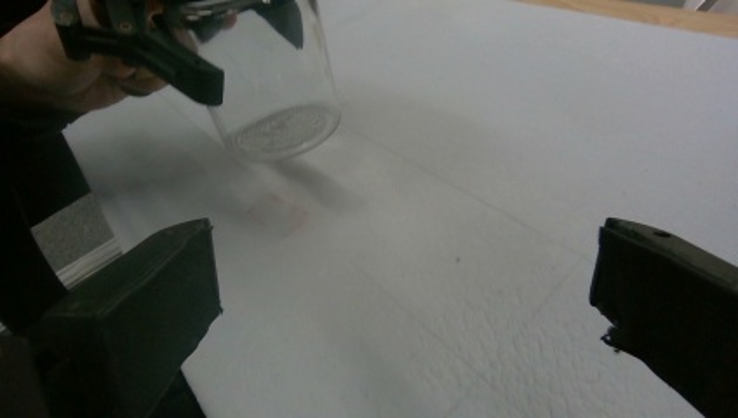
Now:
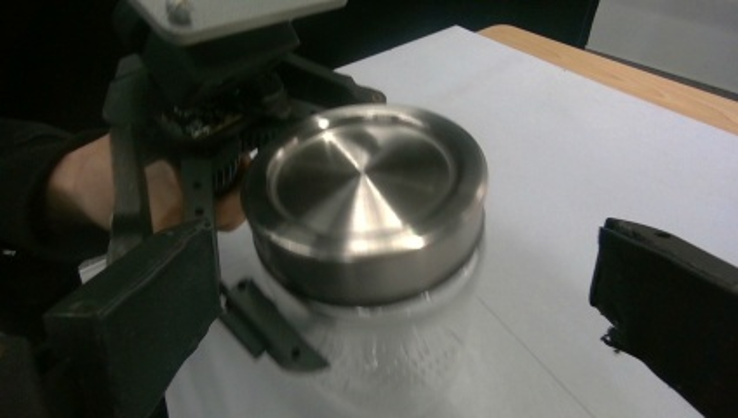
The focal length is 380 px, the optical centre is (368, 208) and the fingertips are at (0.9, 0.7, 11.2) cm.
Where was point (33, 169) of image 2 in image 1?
out of view
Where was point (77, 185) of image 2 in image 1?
[14, 51]
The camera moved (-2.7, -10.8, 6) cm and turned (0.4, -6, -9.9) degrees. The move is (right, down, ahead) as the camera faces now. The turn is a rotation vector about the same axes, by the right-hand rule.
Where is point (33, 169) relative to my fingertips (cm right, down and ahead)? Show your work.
In image 1: out of view, so can't triangulate
Depth by eye: about 19.5 cm
Right of the camera: about -17.4 cm
Down from the camera: about -2.0 cm
Offset = (right, down, depth) - fingertips = (-17.4, -2.0, 19.5) - (0.9, 0.7, 11.2) = (-18.3, -2.7, 8.3) cm
Between the fingers? no
